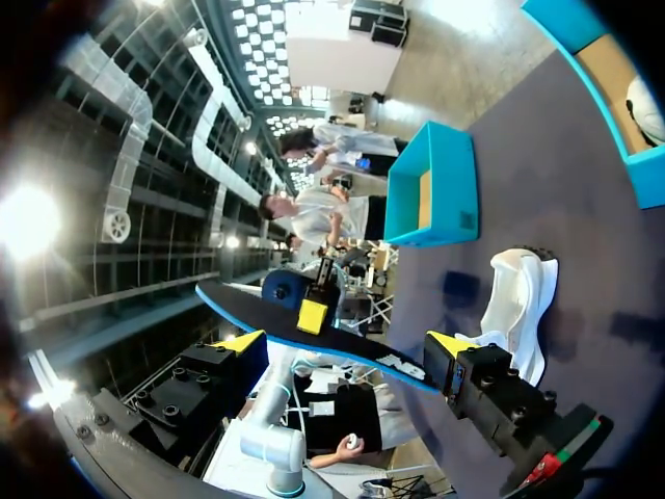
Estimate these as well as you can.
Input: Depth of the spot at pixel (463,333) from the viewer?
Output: Approx. 0.47 m.
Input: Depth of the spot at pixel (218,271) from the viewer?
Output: Approx. 6.13 m.
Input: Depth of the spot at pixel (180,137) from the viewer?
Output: Approx. 3.34 m.
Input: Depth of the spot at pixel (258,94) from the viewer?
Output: Approx. 5.22 m.
